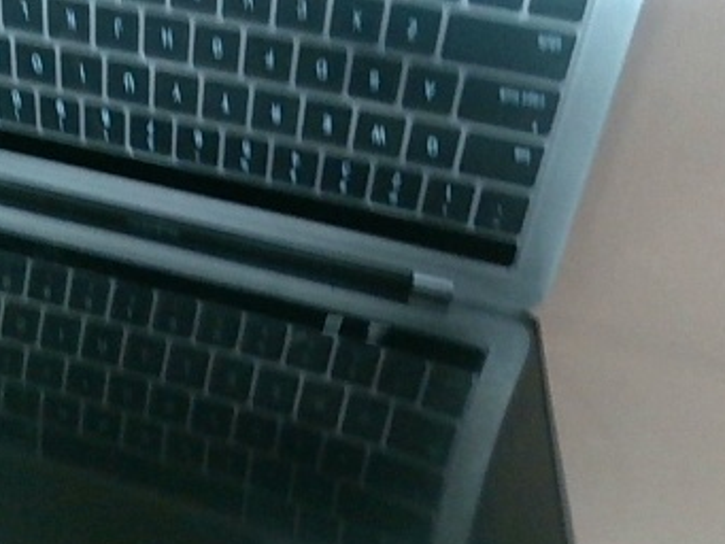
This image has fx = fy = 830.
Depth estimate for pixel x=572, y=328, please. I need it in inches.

12.5

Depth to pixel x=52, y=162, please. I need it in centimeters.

31.8

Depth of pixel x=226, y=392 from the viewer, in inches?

8.4

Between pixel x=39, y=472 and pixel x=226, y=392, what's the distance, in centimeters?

5.9

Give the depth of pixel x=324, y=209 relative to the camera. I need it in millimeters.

305

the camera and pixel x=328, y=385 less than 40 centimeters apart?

Yes

